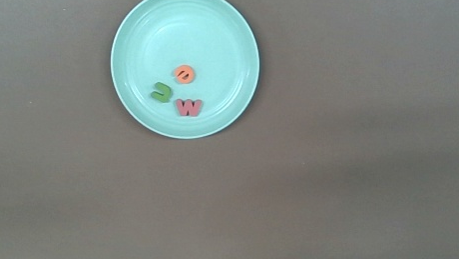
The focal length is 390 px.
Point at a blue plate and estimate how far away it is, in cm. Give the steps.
Position in the image: (178, 28)
Edge pixels: (111, 64), (258, 64)
Span in pixels = 258 - 111 = 147 px
Physical span: about 19.7 cm
Depth = focal length * physical span / span in pixels = 390 * 19.7 / 147 = 52.3 cm
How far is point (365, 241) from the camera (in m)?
0.61
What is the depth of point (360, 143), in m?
0.57
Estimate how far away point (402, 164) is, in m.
0.57
